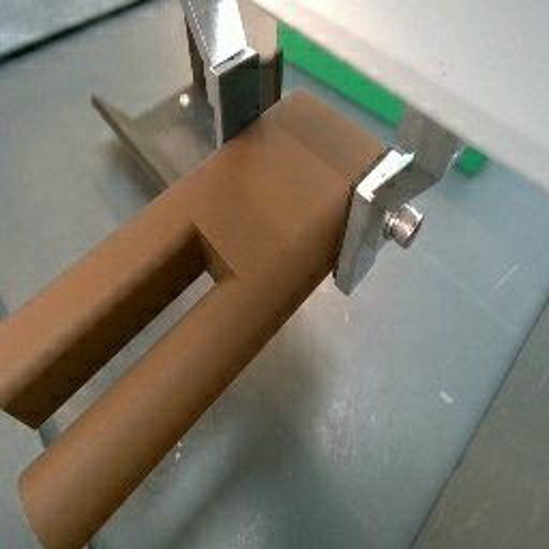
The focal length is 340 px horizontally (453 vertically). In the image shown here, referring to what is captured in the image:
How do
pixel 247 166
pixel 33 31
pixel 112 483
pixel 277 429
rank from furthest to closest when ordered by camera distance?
pixel 33 31, pixel 277 429, pixel 247 166, pixel 112 483

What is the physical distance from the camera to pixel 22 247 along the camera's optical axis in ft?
0.825

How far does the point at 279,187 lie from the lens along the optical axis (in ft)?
0.454

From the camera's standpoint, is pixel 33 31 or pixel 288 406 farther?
pixel 33 31

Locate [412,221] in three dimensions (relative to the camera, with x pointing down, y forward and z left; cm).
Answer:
(-1.4, 11.2, -4.9)

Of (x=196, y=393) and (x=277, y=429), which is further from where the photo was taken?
(x=277, y=429)

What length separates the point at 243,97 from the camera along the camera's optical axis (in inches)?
6.00

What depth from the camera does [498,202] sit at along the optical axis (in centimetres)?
27.7

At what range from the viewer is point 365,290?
0.777 feet

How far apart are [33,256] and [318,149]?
223 millimetres

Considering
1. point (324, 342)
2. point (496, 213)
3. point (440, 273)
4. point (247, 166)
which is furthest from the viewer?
point (496, 213)

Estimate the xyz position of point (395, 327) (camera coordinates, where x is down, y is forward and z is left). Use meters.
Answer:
(0.025, 0.224, -0.085)

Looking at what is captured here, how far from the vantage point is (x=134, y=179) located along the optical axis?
0.286 metres

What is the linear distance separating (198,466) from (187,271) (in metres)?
0.091

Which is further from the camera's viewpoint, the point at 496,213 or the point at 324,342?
the point at 496,213

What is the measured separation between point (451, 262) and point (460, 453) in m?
0.107

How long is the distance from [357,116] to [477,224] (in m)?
0.133

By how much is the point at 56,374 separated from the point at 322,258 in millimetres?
102

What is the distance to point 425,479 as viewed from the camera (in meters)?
0.182

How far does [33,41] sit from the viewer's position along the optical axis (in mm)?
376

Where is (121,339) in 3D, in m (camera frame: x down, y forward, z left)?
(0.019, 0.132, 0.058)

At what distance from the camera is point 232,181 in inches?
5.56
